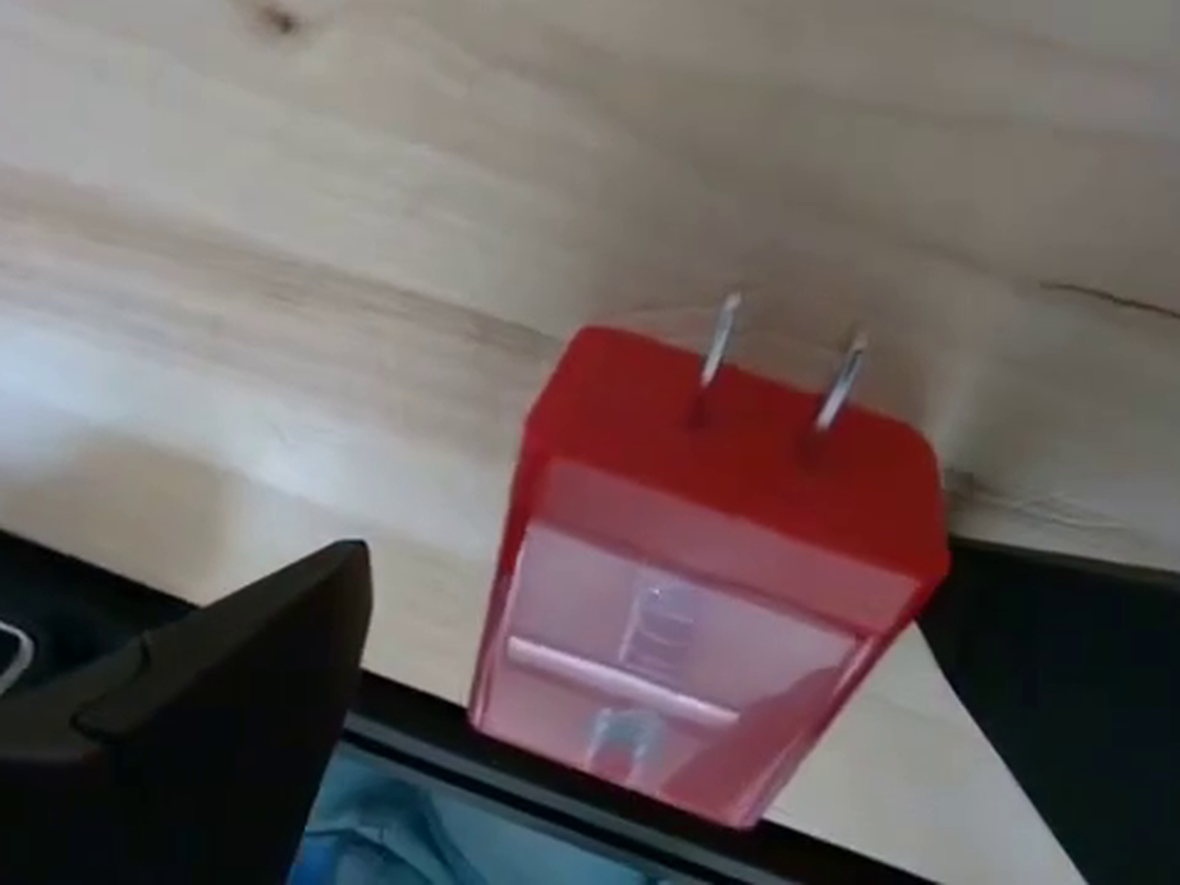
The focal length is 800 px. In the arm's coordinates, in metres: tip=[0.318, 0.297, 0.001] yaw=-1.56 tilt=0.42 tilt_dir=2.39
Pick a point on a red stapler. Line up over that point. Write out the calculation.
Red stapler: pixel (706, 578)
Where the gripper would land: (655, 575)
Offset right in the image ≈ 0.008 m
Offset up in the image ≈ 0.018 m
Image right, in the arm's axes = (cos(yaw), sin(yaw)) = (cos(-1.56), sin(-1.56)) = (0.011, -1.000)
Image up, in the arm's axes = (-sin(yaw), cos(yaw)) = (1.000, 0.011)
Move = offset right × image right + offset up × image up = 0.008 × (0.011, -1.000) + 0.018 × (1.000, 0.011) = (0.018, -0.008) m
New position = tip + move = (0.318, 0.297) + (0.018, -0.008) = (0.336, 0.289) m
Length of the move = √(0.018² + (-0.008)²) = 0.01970 m
Already lined up (within 0.02 m)? 0.01970 < 0.02, so yes
